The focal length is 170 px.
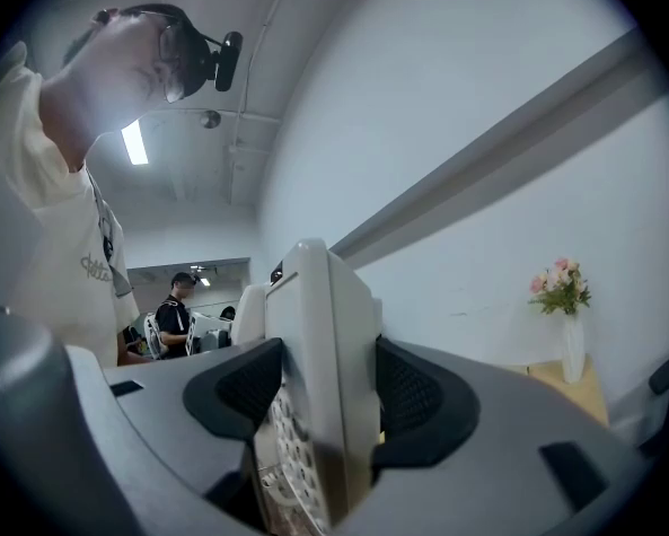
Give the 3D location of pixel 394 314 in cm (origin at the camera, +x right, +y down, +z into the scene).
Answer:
(32.6, 25.4, 89.4)

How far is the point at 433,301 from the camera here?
0.696 meters

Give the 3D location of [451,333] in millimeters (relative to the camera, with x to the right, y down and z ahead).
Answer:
(502, 284, 632)

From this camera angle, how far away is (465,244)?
55.6cm

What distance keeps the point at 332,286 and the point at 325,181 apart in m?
1.054

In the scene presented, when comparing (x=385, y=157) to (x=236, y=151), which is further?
(x=236, y=151)

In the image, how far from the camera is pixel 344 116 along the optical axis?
2.424ft

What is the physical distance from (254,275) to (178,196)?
2091 mm

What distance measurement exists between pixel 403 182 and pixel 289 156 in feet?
4.442

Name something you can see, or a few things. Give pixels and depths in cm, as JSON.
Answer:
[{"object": "telephone", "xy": [319, 393], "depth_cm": 7.0}]

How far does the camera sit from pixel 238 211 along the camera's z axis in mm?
3009

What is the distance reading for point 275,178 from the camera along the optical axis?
1.830 m

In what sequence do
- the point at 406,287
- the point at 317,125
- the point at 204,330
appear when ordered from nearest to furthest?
the point at 204,330
the point at 406,287
the point at 317,125

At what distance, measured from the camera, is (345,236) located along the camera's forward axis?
0.897 metres

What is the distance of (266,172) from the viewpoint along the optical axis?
219.7 centimetres

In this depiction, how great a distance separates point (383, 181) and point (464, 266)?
468mm

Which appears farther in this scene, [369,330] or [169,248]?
[169,248]

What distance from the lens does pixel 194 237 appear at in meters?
2.424
